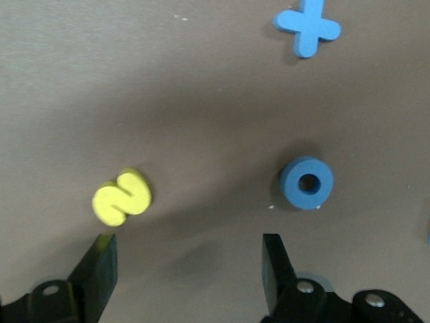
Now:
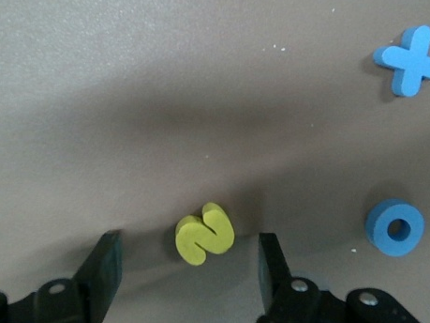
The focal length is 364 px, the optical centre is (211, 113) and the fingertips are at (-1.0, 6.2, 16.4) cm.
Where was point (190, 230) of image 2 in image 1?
[107, 194]
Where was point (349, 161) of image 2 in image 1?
[260, 122]
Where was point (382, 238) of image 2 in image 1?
[294, 193]
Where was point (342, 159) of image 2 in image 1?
[253, 121]
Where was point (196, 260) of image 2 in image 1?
[114, 221]
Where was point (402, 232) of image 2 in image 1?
[313, 186]
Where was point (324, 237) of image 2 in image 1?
[242, 195]
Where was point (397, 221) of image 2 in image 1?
[307, 176]
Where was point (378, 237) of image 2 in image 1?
[289, 192]
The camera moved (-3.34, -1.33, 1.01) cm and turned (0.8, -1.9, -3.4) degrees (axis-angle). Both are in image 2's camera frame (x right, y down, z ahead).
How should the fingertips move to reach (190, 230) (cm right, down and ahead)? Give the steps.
Match in image 1: (107, 194)
Lens distortion: small
Corrected for the turn = (107, 194) rotated by (-0.8, 1.9, 3.4) degrees = (115, 193)
Parallax in x = 115 − 190 = -75 px
Pixels from centre = 115 − 211 = -96 px
Depth = (focal length × move right − pixels from centre × move ahead) ÷ parallax = (364 × (-3.34) − (-96) × 1.01) ÷ (-75) = (-1215.76 − (-96.96)) ÷ (-75) = -1118.8 ÷ (-75) = 14.9 cm
Right of the camera = (x − centre x) × depth ÷ focal length = (190 − 211) × 14.9 ÷ 364 = -0.9 cm
Down from the camera = (y − centre y) × depth ÷ focal length = (230 − 113) × 14.9 ÷ 364 = 4.8 cm
Offset = (right, down, depth) − fingertips = (-0.9, 4.8, 14.9) − (-1.0, 6.2, 16.4) = (0.1, -1.4, -1.5) cm
Between the fingers? maybe
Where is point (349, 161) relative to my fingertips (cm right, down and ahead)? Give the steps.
Match in image 1: (260, 122)
Lens distortion: small
Corrected for the turn = (260, 122) rotated by (-0.8, 1.9, 3.4) degrees = (272, 130)
Parallax in x = 272 − 349 = -77 px
Pixels from centre = 272 − 211 = 61 px
Depth = (focal length × move right − pixels from centre × move ahead) ÷ parallax = (364 × (-3.34) − 61 × 1.01) ÷ (-77) = (-1215.76 − 61.61) ÷ (-77) = -1277.37 ÷ (-77) = 16.6 cm
Right of the camera = (x − centre x) × depth ÷ focal length = (349 − 211) × 16.6 ÷ 364 = 6.3 cm
Down from the camera = (y − centre y) × depth ÷ focal length = (161 − 113) × 16.6 ÷ 364 = 2.2 cm
Offset = (right, down, depth) − fingertips = (6.3, 2.2, 16.6) − (-1.0, 6.2, 16.4) = (7.3, -4.0, 0.2) cm
Between the fingers? no
